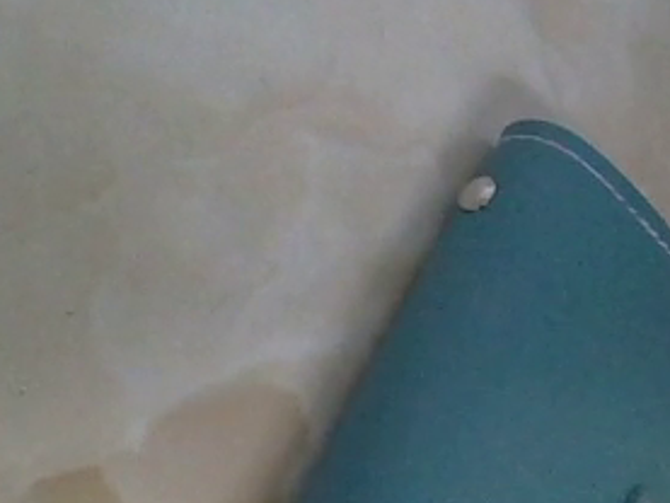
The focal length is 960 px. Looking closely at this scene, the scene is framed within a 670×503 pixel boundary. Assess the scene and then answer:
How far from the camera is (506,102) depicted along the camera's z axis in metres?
0.17

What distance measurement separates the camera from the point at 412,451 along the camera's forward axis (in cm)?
13.2

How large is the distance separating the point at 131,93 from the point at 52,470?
0.05m

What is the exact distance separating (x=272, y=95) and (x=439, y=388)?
0.153 ft

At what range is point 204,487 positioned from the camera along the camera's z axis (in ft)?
0.42

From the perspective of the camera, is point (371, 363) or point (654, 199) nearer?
point (371, 363)

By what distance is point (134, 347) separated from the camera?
0.12 metres

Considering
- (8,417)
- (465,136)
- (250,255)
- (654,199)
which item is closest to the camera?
(8,417)

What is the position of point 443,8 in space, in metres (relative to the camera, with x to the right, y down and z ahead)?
(0.018, -0.038, 0.156)

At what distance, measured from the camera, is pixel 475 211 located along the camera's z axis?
0.487ft

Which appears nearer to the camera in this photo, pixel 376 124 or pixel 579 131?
pixel 376 124

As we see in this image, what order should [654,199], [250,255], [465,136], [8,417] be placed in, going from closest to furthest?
[8,417], [250,255], [465,136], [654,199]

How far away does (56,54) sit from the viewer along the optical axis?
4.63 inches

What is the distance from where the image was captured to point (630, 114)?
0.19 meters

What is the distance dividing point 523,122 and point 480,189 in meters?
0.01

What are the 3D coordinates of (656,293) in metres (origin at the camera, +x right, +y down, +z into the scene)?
(0.055, 0.007, 0.159)

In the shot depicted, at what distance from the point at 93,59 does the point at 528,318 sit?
7.0 cm

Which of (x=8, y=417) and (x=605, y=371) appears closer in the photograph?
(x=8, y=417)

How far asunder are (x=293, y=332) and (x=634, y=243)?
2.38 inches

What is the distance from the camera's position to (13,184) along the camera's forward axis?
11.4cm

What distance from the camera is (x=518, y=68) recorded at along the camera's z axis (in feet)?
0.55

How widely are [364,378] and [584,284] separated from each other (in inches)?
1.51

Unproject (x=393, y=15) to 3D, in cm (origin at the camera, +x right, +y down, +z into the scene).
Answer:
(0.9, -3.5, 14.9)
